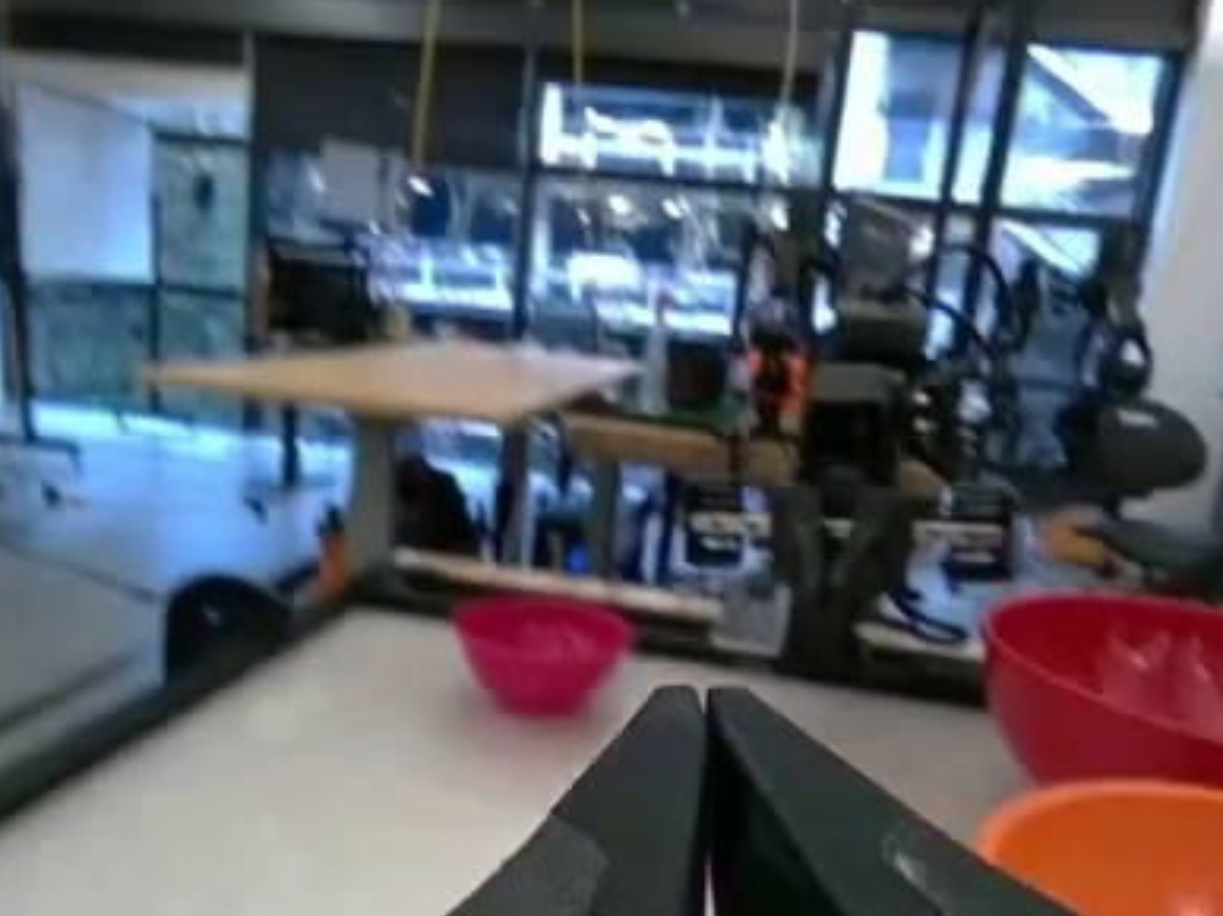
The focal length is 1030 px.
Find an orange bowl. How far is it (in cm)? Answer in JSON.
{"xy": [1183, 863], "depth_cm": 38.6}
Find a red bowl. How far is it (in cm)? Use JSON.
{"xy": [545, 630], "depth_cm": 69.3}
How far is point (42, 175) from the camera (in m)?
4.27
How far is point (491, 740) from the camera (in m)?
0.60
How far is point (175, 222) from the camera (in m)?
4.32
